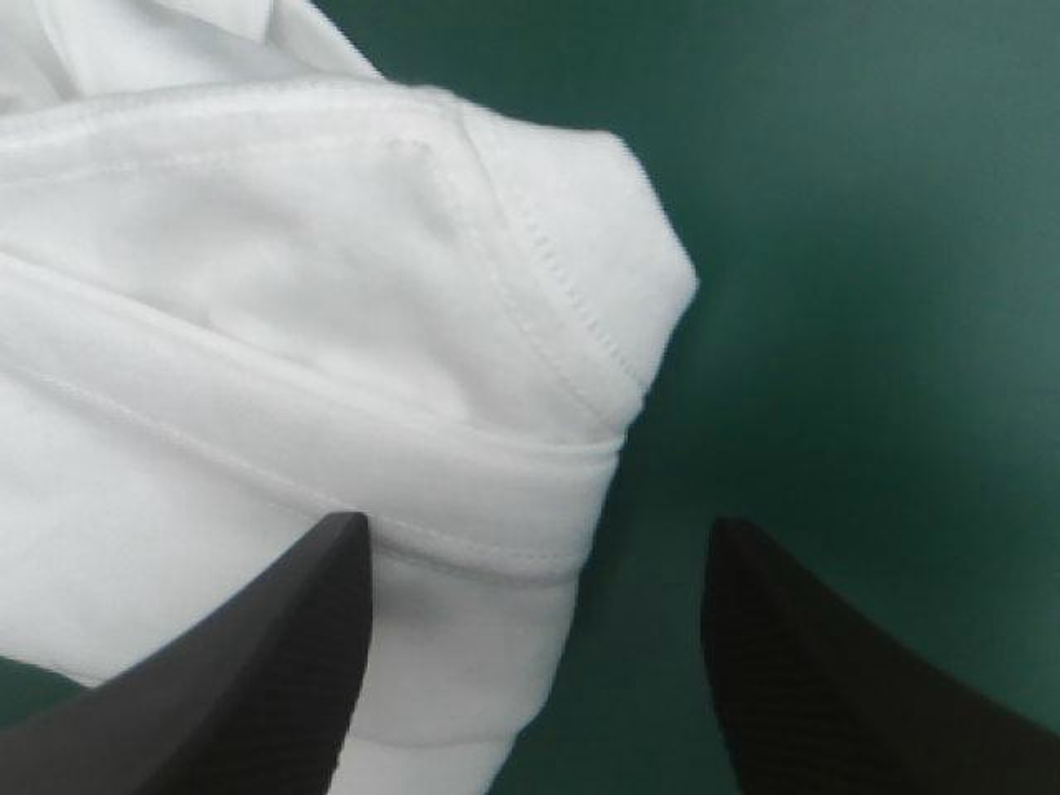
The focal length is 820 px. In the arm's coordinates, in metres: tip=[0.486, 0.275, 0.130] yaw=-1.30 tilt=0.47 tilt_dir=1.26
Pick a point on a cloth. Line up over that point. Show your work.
Cloth: pixel (307, 285)
Going straight down, the gripper lands at: (557, 555)
Error right in the picture ≈ -0.036 m
Error up in the picture ≈ 0.042 m
Picture right, in the arm's axes = (cos(yaw), sin(yaw)) = (cos(-1.30), sin(-1.30)) = (0.267, -0.964)
Picture up, in the arm's axes = (-sin(yaw), cos(yaw)) = (0.964, 0.267)
Move = error right · picture right + error up · picture up = -0.036 · (0.267, -0.964) + 0.042 · (0.964, 0.267) = (0.031, 0.046) m
Target = tip + move = (0.486, 0.275) + (0.031, 0.046) = (0.517, 0.321) m
Distance to move = √(0.031² + 0.046²) = 0.055 m
Lined up before moving (within 0.02 m)? 0.055 ≥ 0.02, so no
